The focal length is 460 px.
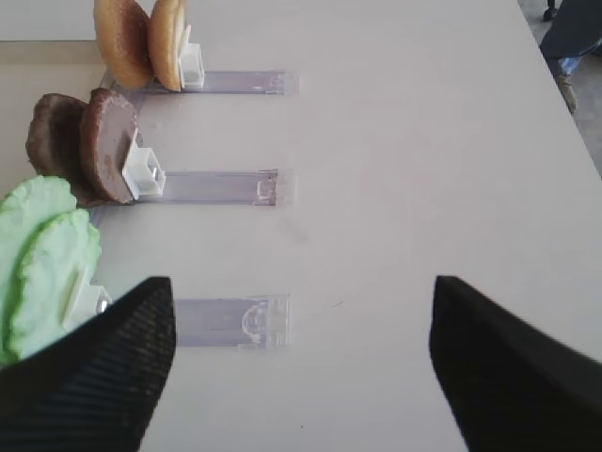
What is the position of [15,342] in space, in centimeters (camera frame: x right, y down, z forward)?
(-14.8, 6.7, 23.8)

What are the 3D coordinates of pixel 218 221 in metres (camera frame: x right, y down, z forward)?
(-0.072, 0.009, 0.389)

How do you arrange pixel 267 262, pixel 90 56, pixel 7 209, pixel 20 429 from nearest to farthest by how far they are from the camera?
pixel 20 429 → pixel 7 209 → pixel 267 262 → pixel 90 56

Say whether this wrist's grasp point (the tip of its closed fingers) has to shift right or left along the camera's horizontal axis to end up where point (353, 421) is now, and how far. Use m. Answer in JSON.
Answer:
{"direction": "right", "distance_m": 0.032}

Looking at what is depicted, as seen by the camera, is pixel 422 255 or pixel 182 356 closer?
pixel 182 356

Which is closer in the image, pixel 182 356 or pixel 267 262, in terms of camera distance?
pixel 182 356

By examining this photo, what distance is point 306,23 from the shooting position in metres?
0.572

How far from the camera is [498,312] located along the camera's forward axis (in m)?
0.097

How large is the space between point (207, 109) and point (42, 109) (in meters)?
0.166

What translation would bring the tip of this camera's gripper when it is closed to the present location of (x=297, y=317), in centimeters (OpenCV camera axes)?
(-0.4, 5.3, 21.5)

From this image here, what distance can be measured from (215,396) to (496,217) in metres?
0.264

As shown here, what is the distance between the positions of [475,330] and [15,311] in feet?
0.767

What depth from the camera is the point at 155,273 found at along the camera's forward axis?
36.1 cm

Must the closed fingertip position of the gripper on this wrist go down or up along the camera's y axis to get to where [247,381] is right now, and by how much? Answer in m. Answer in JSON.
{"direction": "down", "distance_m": 0.089}

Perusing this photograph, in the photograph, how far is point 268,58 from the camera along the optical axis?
0.526 meters

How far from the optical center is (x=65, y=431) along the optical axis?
0.069m

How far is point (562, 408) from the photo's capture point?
65 millimetres

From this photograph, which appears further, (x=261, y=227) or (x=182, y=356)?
(x=261, y=227)

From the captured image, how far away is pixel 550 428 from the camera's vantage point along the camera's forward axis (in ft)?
0.222

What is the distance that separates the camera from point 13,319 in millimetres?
236

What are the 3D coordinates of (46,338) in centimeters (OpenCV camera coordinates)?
(-14.6, 7.2, 26.3)

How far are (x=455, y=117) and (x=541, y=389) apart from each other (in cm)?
43.0

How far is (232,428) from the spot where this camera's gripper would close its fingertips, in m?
0.209

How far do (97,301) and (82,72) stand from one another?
0.315 metres

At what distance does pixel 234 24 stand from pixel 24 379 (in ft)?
1.837

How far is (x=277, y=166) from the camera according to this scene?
0.427 m

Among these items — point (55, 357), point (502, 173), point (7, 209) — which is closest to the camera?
point (55, 357)
